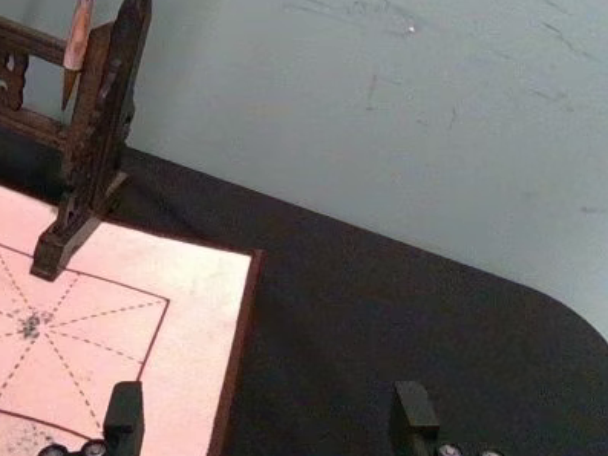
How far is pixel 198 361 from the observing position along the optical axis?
29.2 cm

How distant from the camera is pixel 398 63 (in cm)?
42.2

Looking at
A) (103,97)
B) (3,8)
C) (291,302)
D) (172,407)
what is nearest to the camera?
(172,407)

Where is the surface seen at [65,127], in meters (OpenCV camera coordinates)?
(-0.131, -0.055, 0.317)

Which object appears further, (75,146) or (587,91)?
(587,91)

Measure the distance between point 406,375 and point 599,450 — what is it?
11.6 cm

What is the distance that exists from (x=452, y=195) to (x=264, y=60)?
173mm

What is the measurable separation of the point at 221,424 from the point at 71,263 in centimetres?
12.3

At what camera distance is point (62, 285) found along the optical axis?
0.30m

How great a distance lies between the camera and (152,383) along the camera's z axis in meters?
0.27

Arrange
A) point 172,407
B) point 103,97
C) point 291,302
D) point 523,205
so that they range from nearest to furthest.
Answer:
point 172,407
point 103,97
point 291,302
point 523,205

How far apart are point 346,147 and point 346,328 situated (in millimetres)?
148

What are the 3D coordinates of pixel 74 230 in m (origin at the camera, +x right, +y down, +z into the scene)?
(-0.121, 0.001, 0.308)

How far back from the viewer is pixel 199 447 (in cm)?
25.4

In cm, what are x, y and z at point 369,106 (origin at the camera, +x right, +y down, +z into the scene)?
(4.6, -8.7, 43.6)

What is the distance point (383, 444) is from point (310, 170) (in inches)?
8.69

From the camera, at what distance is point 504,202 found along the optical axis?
18.49 inches

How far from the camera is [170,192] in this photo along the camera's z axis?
41.6 cm

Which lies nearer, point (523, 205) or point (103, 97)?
point (103, 97)

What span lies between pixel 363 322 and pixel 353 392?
0.06 meters

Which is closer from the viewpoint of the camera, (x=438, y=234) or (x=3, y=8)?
(x=3, y=8)

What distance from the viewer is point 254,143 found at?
449 millimetres

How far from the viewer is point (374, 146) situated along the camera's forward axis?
0.45m
